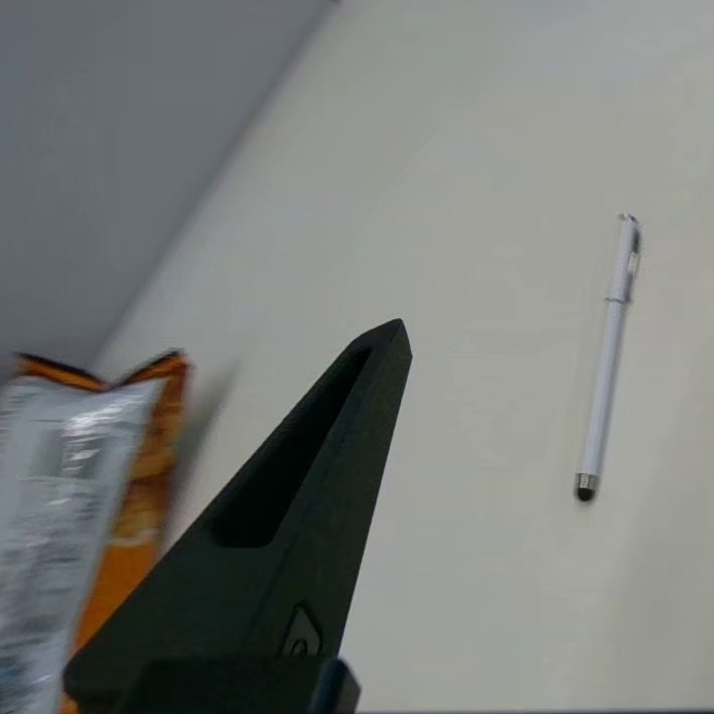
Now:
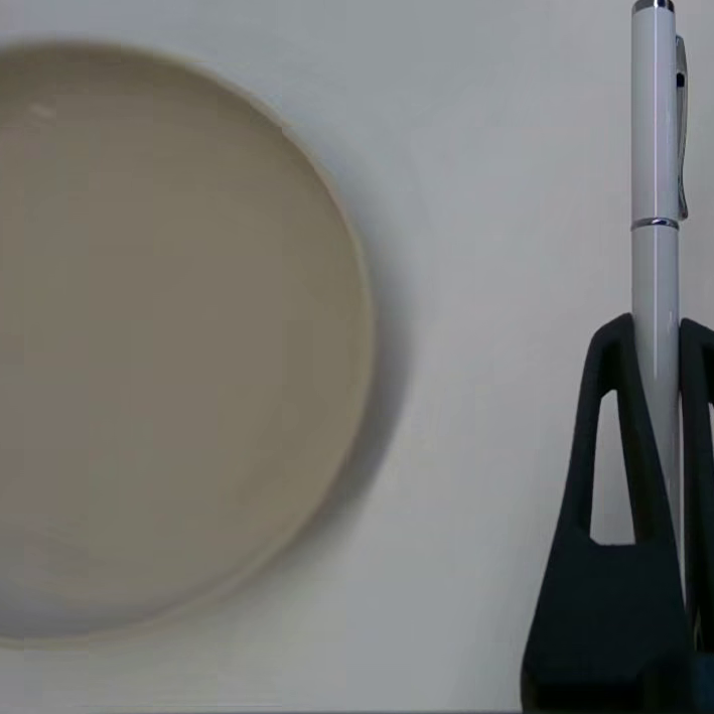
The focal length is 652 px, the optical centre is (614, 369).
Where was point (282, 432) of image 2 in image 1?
out of view
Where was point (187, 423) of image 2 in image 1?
out of view
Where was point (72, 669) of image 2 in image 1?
out of view
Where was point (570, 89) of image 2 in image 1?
out of view
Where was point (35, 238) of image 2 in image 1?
out of view
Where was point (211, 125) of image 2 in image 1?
out of view
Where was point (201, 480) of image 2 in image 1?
out of view
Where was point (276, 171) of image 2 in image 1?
out of view
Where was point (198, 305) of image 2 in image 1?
out of view
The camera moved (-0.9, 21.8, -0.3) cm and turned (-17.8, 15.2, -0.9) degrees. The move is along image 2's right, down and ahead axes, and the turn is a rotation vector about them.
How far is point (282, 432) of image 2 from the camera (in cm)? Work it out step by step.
Same point in image 1: out of view, so can't triangulate
Depth ~ 24.6 cm
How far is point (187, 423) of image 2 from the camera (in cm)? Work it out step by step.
Same point in image 1: out of view, so can't triangulate
Depth ~ 24.5 cm
